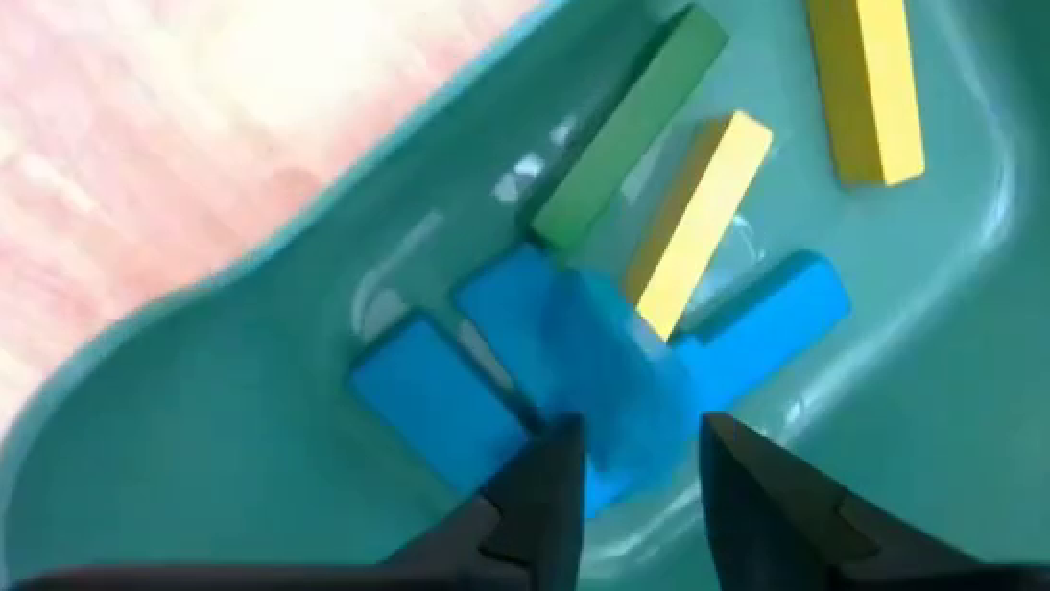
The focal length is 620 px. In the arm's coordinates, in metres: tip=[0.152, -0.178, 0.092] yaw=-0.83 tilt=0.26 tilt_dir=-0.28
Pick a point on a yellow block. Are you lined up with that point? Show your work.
Yellow block: pixel (697, 212)
Spot straight below the gripper: (562, 334)
Offset right in the picture: about 0.041 m
Offset up in the picture: about 0.034 m
Picture right, in the arm's axes = (cos(yaw), sin(yaw)) = (cos(-0.83), sin(-0.83)) = (0.675, -0.738)
Picture up, in the arm's axes = (-sin(yaw), cos(yaw)) = (0.738, 0.675)
Move = offset right * picture right + offset up * picture up = 0.041 * (0.675, -0.738) + 0.034 * (0.738, 0.675) = (0.053, -0.007) m
Target = tip + move = (0.152, -0.178) + (0.053, -0.007) = (0.205, -0.185) m
Length of the move = sqrt(0.053^2 + (-0.007)^2) = 0.053 m
Lined up (within 0.02 m)? 0.053 >= 0.02, so no
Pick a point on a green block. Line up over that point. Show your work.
Green block: pixel (684, 58)
Spot straight below the gripper: (562, 334)
Offset right in the picture: about 0.033 m
Offset up in the picture: about 0.076 m
Picture right, in the arm's axes = (cos(yaw), sin(yaw)) = (cos(-0.83), sin(-0.83)) = (0.675, -0.738)
Picture up, in the arm's axes = (-sin(yaw), cos(yaw)) = (0.738, 0.675)
Move = offset right * picture right + offset up * picture up = 0.033 * (0.675, -0.738) + 0.076 * (0.738, 0.675) = (0.078, 0.027) m
Target = tip + move = (0.152, -0.178) + (0.078, 0.027) = (0.230, -0.151) m
Length of the move = sqrt(0.078^2 + 0.027^2) = 0.083 m
Lined up before the move (within 0.02 m)? 0.083 >= 0.02, so no
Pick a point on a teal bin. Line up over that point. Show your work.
Teal bin: pixel (987, 401)
Spot straight below the gripper: (562, 334)
Offset right in the picture: about 0.136 m
Offset up in the picture: about -0.025 m
Picture right, in the arm's axes = (cos(yaw), sin(yaw)) = (cos(-0.83), sin(-0.83)) = (0.675, -0.738)
Picture up, in the arm's axes = (-sin(yaw), cos(yaw)) = (0.738, 0.675)
Move = offset right * picture right + offset up * picture up = 0.136 * (0.675, -0.738) + (-0.025) * (0.738, 0.675) = (0.073, -0.117) m
Target = tip + move = (0.152, -0.178) + (0.073, -0.117) = (0.225, -0.295) m
Length of the move = sqrt(0.073^2 + (-0.117)^2) = 0.138 m
Lined up before the move (within 0.02 m)? 0.138 >= 0.02, so no
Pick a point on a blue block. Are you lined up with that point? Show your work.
Blue block: pixel (795, 307)
Spot straight below the gripper: (562, 334)
Offset right in the picture: about 0.081 m
Offset up in the picture: about 0.002 m
Picture right, in the arm's axes = (cos(yaw), sin(yaw)) = (cos(-0.83), sin(-0.83)) = (0.675, -0.738)
Picture up, in the arm's axes = (-sin(yaw), cos(yaw)) = (0.738, 0.675)
Move = offset right * picture right + offset up * picture up = 0.081 * (0.675, -0.738) + 0.002 * (0.738, 0.675) = (0.056, -0.058) m
Target = tip + move = (0.152, -0.178) + (0.056, -0.058) = (0.208, -0.236) m
Length of the move = sqrt(0.056^2 + (-0.058)^2) = 0.081 m
Lined up (within 0.02 m)? 0.081 >= 0.02, so no
